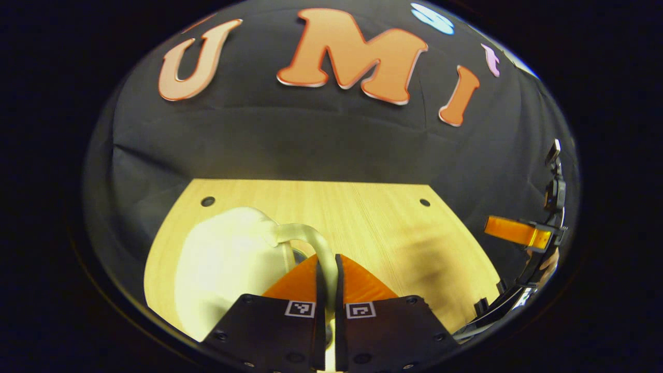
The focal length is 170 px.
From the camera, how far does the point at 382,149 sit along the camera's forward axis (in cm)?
57.2

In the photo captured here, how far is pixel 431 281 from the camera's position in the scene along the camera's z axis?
345 mm

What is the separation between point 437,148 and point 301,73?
2.060 ft

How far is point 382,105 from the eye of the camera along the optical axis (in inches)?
16.96

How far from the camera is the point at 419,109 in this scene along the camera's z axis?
44.7 centimetres

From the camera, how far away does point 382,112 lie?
0.448m

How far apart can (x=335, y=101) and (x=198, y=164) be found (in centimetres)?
57.6

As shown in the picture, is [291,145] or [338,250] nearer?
[338,250]

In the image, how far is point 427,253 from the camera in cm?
44.0

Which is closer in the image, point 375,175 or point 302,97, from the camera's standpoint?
point 302,97

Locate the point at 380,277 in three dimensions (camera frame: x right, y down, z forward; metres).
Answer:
(0.132, 0.260, 0.361)

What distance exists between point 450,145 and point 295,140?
68.0 cm

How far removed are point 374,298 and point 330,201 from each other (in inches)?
21.12

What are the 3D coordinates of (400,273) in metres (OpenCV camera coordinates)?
(0.193, 0.262, 0.376)

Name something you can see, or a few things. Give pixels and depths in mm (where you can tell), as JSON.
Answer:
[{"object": "wooden table", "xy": [373, 217], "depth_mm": 566}, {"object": "cream hard-shell suitcase", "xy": [222, 269]}]

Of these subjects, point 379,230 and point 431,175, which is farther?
point 431,175

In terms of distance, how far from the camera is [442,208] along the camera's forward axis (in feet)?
2.163

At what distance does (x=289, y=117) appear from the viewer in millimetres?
441
